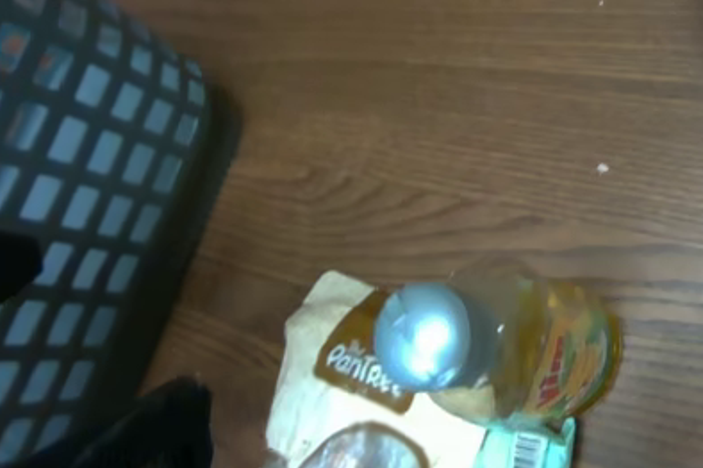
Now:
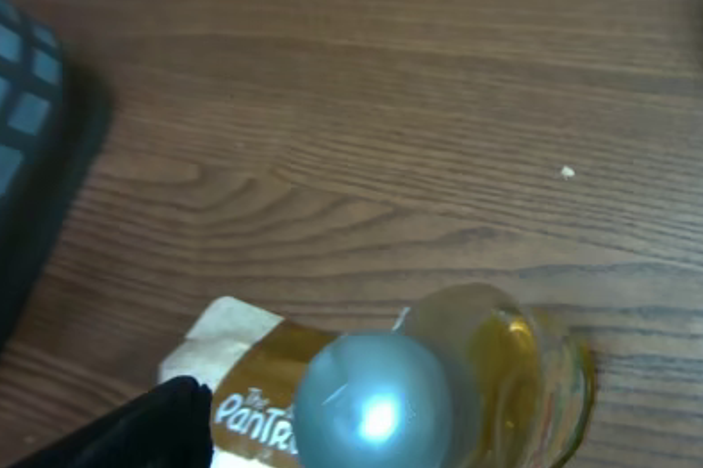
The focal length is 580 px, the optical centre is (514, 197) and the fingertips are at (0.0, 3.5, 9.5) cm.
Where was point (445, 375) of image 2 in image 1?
[468, 312]
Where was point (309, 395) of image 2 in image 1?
[384, 320]
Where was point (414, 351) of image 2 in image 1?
[450, 295]
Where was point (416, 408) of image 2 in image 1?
[450, 330]
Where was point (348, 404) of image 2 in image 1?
[406, 326]
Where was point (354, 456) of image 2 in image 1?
[409, 357]
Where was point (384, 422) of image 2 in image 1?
[429, 338]
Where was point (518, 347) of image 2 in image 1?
[532, 300]
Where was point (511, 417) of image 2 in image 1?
[524, 346]
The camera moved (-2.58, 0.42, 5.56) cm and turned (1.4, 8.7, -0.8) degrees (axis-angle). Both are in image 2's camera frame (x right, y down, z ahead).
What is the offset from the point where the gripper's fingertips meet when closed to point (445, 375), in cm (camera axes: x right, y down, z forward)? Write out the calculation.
In image 1: (468, 312)
Lens distortion: small
Without the rotation = (468, 312) rotated by (-1.4, -8.7, 0.8) degrees = (375, 329)
Disparity in x = 375 - 445 = -70 px
Pixels from centre = 375 - 514 = -139 px
Depth = (focal length · move right - pixels from centre · move ahead) / disparity = (580 · (-2.58) - (-139) · 5.56) / (-70) = (-1496.4 - (-772.84)) / (-70) = -723.56 / (-70) = 10.3 cm
Right of the camera = (x - centre x) · depth / focal length = (445 - 514) · 10.3 / 580 = -1.2 cm
Down from the camera = (y - centre y) · depth / focal length = (375 - 197) · 10.3 / 580 = 3.2 cm
Offset = (right, down, depth) - fingertips = (-1.2, 3.2, 10.3) - (0.0, 3.5, 9.5) = (-1.2, -0.3, 0.8) cm
Between the fingers? maybe
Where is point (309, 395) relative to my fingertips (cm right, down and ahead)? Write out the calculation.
In image 1: (384, 320)
Lens distortion: small
Without the rotation = (384, 320) rotated by (-1.4, -8.7, 0.8) degrees = (284, 339)
Disparity in y = 339 - 395 = -56 px
Pixels from centre = 339 - 197 = 142 px
Depth = (focal length · move down - pixels from centre · move ahead) / disparity = (580 · 0.42 - 142 · 5.56) / (-56) = (243.6 - 789.52) / (-56) = -545.92 / (-56) = 9.7 cm
Right of the camera = (x - centre x) · depth / focal length = (309 - 514) · 9.7 / 580 = -3.4 cm
Down from the camera = (y - centre y) · depth / focal length = (395 - 197) · 9.7 / 580 = 3.3 cm
Offset = (right, down, depth) - fingertips = (-3.4, 3.3, 9.7) - (0.0, 3.5, 9.5) = (-3.4, -0.2, 0.2) cm
Between the fingers? maybe
